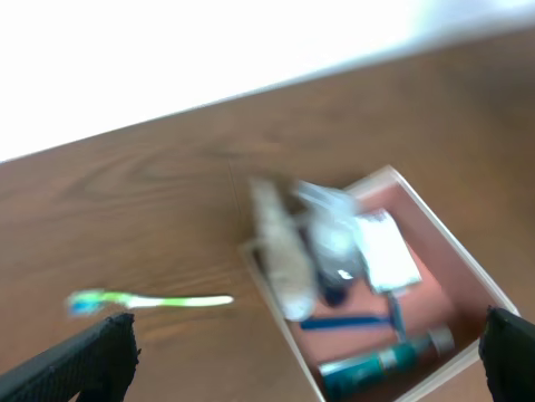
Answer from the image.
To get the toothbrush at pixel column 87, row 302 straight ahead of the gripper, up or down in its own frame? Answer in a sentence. Move the gripper down.
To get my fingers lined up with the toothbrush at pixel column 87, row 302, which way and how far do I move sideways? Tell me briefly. For the toothbrush at pixel column 87, row 302: 25.6cm left.
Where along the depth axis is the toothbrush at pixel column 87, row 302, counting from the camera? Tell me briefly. Roughly 42.8cm from the viewpoint.
